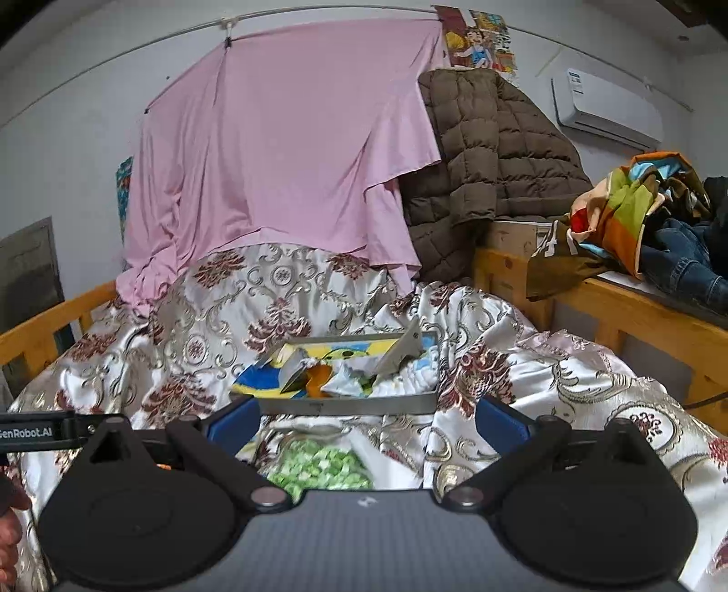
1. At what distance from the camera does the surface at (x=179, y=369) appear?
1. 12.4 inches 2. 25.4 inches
2
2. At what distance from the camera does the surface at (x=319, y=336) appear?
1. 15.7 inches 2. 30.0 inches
2
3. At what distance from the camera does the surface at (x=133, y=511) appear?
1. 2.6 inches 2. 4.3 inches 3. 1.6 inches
3
